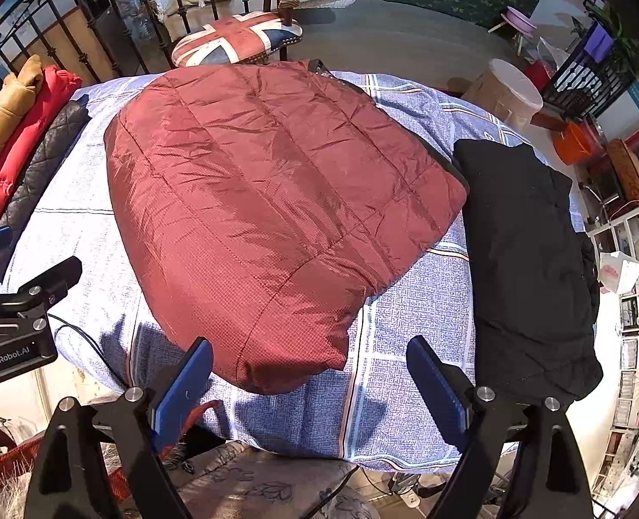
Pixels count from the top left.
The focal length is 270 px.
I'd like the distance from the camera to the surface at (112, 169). 25.6 centimeters
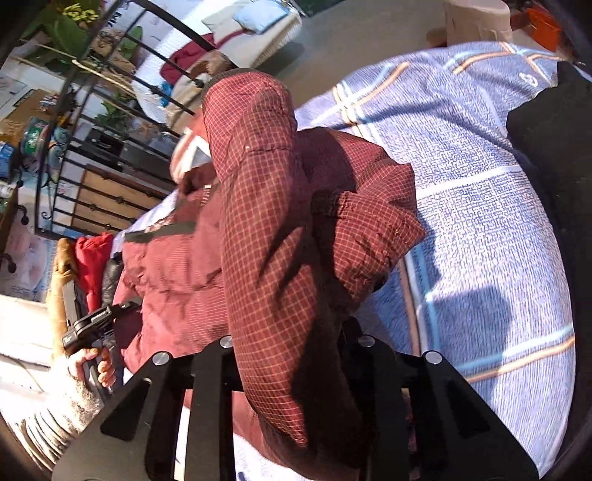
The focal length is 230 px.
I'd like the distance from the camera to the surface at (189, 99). 102.6 centimeters
